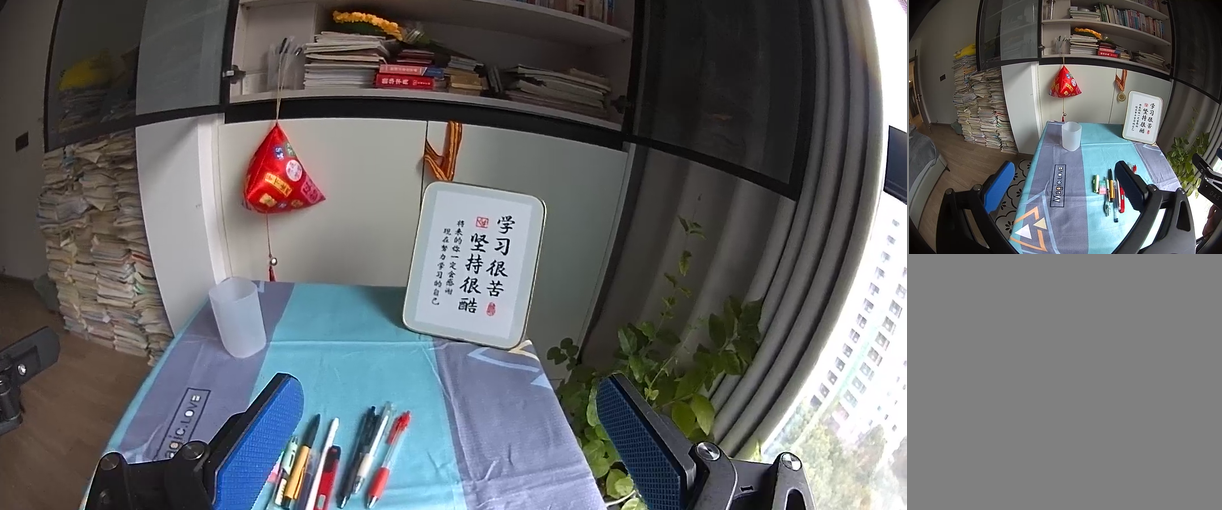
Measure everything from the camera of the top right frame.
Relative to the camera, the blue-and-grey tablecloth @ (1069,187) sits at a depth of 337 millimetres.
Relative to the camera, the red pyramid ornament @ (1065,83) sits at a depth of 643 millimetres.
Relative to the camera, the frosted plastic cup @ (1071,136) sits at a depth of 441 millimetres.
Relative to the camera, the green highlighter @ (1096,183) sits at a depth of 339 millimetres.
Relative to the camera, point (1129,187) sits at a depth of 75 millimetres.
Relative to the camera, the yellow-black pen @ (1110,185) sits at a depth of 329 millimetres.
